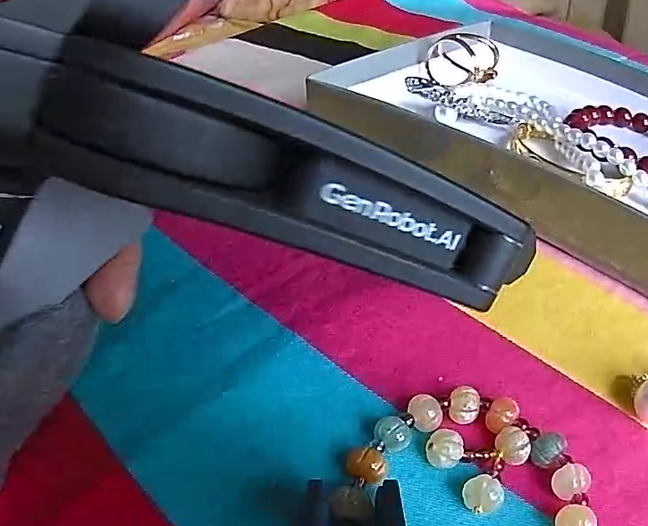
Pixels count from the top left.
The camera's distance to the spot at pixel (562, 437) comes out to 12.8 centimetres.
The distance between the lens and the spot at pixel (145, 11) is 7.4 centimetres.
The z-distance from the camera to the spot at pixel (301, 448) is 13.5 centimetres.
From the lens, the spot at pixel (468, 358) is about 15.4 centimetres away.
In camera coordinates, the spot at pixel (197, 129) has a depth of 7.3 centimetres.
The distance from the camera to the spot at pixel (496, 264) is 9.9 centimetres.
In this image, the depth of the spot at pixel (568, 379) is roughly 14.5 centimetres.
